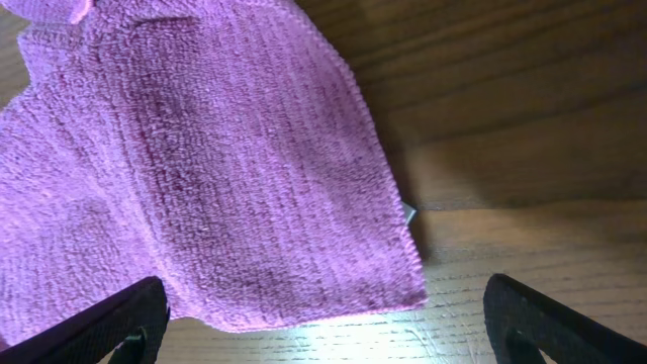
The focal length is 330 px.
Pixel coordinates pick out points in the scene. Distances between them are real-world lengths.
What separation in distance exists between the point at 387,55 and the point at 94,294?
189 mm

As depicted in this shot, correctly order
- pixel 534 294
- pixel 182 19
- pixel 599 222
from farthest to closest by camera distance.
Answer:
pixel 182 19
pixel 599 222
pixel 534 294

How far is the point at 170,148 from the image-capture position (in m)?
0.14

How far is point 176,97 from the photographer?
141mm

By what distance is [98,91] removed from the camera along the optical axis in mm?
136

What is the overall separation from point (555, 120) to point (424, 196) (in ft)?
0.17

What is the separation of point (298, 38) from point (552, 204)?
0.367 ft

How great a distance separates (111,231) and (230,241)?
6.9 cm

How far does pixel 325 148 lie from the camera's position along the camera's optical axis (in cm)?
13.2

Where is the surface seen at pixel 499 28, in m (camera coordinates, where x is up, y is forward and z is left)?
(0.053, 0.114, -0.063)

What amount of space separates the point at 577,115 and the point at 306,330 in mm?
139

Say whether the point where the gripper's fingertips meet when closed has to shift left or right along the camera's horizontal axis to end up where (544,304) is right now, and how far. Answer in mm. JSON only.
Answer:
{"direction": "right", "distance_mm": 51}

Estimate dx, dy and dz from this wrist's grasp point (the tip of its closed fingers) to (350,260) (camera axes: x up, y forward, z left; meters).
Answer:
(0.003, 0.038, -0.012)

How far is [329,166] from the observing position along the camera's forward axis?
13.2 cm

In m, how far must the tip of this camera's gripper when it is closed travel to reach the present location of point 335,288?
0.04

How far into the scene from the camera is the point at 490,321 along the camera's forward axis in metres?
0.09

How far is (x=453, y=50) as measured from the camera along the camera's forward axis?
0.394ft

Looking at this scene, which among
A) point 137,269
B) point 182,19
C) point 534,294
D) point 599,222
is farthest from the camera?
point 137,269

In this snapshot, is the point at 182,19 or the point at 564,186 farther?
the point at 182,19

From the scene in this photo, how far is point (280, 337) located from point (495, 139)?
131 millimetres

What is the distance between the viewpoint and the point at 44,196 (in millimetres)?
164

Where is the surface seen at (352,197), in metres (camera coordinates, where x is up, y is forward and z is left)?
(-0.007, 0.129, -0.012)

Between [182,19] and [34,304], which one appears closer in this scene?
[182,19]

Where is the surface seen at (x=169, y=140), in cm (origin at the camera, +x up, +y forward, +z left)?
(1.7, 14.1, 6.5)

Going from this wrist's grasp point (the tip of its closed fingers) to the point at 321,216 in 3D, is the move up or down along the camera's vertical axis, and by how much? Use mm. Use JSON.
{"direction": "up", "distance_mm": 20}

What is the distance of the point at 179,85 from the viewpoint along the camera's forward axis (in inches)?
5.57

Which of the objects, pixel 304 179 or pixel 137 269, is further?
pixel 137 269
